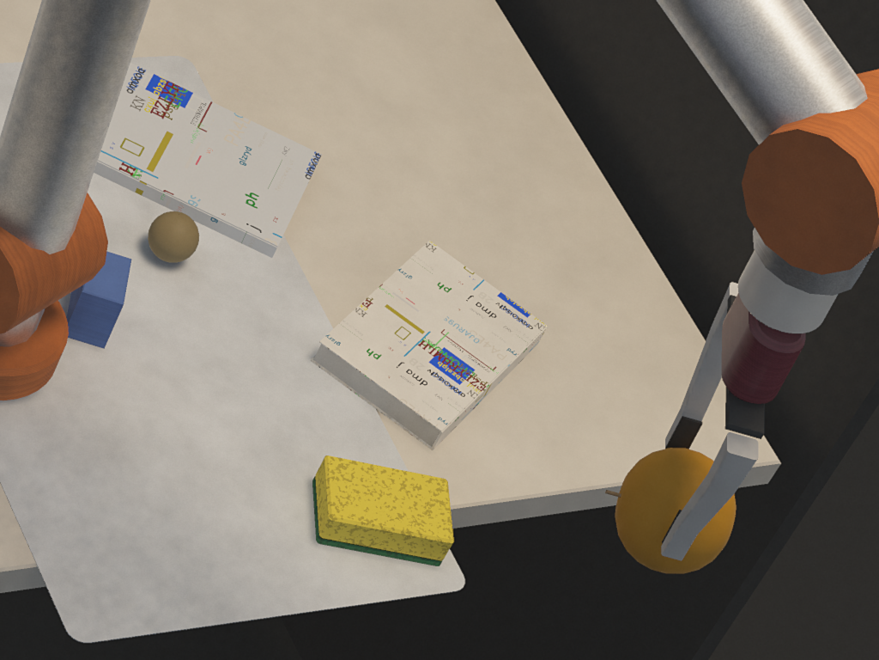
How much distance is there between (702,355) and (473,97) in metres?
0.80

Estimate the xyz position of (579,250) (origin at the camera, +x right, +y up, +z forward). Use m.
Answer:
(0.117, 0.066, 2.938)

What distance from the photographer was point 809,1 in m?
2.82

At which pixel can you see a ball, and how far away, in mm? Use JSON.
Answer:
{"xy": [173, 236], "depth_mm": 2718}

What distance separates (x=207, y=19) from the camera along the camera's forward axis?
2967mm

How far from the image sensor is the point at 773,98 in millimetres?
2049

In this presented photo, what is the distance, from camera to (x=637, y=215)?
304.0cm

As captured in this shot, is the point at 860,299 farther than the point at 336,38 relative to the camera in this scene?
No

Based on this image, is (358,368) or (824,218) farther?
(358,368)

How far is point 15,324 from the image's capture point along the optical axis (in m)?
2.52

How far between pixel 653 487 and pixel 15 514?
50.9 cm

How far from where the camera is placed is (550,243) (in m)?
2.93

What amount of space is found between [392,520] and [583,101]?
2.031 ft

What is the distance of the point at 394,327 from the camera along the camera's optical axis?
2.75 m

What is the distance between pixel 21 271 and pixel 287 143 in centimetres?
43.5

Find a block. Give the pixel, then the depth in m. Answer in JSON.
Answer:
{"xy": [99, 302], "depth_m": 2.622}

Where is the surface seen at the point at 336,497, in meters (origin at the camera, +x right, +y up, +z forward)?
(-0.076, -0.123, 2.595)

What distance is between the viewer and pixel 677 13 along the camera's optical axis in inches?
81.35
